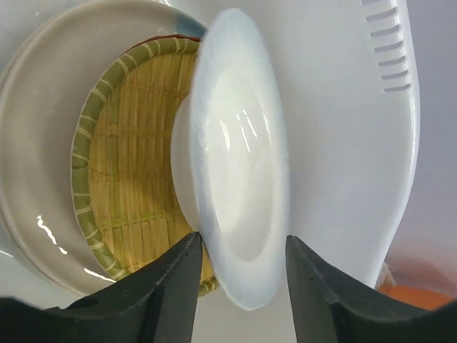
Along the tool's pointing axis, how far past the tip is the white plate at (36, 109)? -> Roughly 7 centimeters.
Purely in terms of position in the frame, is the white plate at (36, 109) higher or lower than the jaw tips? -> In the frame, the white plate at (36, 109) appears higher than the jaw tips.
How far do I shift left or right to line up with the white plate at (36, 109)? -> About 11 centimeters to the left.
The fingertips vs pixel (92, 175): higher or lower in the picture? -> In the picture, the fingertips appear lower than pixel (92, 175).
